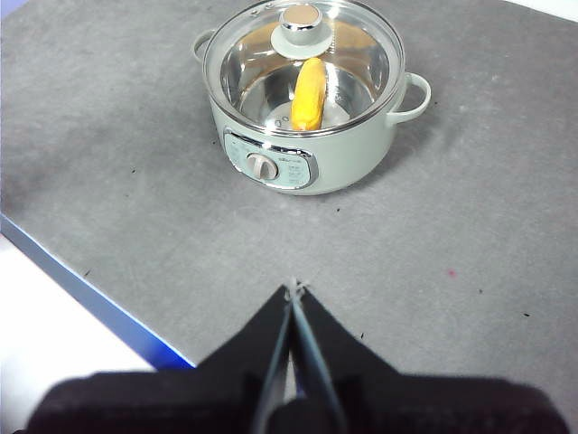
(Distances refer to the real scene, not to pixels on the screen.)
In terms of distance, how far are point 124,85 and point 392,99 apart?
0.459m

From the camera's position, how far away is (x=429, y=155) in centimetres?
57.6

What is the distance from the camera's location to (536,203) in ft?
1.735

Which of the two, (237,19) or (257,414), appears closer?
(257,414)

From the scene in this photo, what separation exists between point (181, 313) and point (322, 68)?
359 mm

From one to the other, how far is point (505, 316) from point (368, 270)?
0.158 m

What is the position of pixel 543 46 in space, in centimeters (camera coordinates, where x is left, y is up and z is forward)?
(-40.3, 27.6, 66.5)

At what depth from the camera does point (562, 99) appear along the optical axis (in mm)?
609

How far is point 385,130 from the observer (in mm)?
486

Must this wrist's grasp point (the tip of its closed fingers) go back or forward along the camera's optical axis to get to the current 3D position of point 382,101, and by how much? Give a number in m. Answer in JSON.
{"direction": "forward", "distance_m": 0.318}

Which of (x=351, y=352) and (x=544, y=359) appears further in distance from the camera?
(x=544, y=359)

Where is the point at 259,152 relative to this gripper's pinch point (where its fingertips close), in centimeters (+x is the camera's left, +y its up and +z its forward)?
(4.2, 9.9, 33.4)

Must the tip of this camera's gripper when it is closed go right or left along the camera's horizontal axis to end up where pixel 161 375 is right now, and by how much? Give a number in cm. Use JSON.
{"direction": "left", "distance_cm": 1.9}

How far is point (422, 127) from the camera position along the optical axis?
600 millimetres

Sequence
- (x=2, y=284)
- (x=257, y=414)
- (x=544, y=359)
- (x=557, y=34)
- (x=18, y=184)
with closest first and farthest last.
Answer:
1. (x=257, y=414)
2. (x=544, y=359)
3. (x=2, y=284)
4. (x=18, y=184)
5. (x=557, y=34)

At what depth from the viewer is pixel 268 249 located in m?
0.521

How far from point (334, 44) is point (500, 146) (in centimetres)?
27.1

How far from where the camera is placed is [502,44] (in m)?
0.672

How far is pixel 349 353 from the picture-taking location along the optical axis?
87mm

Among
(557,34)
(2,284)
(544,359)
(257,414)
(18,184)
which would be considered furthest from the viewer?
(557,34)

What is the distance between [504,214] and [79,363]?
542mm

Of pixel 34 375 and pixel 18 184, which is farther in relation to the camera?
pixel 18 184

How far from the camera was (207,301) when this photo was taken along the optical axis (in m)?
0.492

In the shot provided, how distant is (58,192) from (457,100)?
23.60 inches

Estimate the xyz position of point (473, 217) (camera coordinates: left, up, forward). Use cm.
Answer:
(-22.8, -0.2, 52.5)

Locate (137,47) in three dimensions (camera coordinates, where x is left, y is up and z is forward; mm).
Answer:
(279, 296, 721)

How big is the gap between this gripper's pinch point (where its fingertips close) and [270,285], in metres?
0.370
